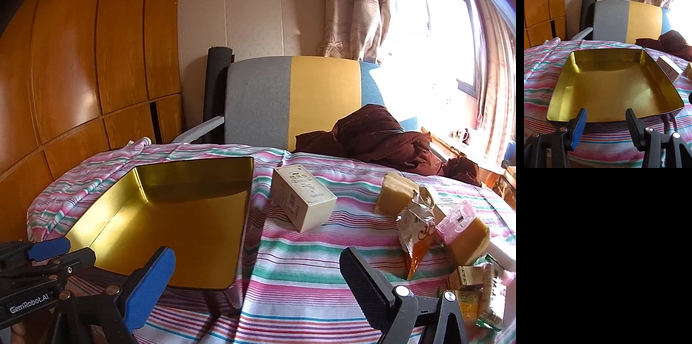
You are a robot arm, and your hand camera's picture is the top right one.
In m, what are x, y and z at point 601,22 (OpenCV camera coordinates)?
(-0.061, -0.664, 0.908)

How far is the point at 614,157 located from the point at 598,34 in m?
1.091

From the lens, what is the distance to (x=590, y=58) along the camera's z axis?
35.3cm

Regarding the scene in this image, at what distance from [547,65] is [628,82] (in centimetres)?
32.7

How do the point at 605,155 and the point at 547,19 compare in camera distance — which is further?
the point at 547,19

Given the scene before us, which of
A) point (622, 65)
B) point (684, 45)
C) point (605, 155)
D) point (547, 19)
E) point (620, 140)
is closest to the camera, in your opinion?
point (605, 155)

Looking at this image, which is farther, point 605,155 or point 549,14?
point 549,14

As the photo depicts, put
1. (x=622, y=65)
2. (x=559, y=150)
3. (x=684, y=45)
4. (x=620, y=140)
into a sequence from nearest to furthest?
1. (x=559, y=150)
2. (x=620, y=140)
3. (x=622, y=65)
4. (x=684, y=45)

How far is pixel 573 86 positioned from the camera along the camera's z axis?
26.2cm

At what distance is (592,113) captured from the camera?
20.4cm

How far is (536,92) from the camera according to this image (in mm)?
235

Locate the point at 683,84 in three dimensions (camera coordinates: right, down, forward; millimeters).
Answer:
(290, 2, 293)

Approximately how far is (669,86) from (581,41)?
519mm

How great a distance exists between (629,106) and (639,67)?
0.182m

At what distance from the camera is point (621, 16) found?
2.773 ft

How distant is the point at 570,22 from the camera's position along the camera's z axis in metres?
1.154

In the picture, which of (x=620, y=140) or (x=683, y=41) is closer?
(x=620, y=140)

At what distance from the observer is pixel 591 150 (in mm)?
148

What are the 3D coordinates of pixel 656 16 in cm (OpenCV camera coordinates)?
(52.8, -73.5, 77.6)

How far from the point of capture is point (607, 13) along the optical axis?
84.9 cm

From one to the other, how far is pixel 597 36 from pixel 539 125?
1040 millimetres

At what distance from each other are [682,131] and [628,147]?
5.50 inches

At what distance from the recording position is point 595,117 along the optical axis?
19.8 cm
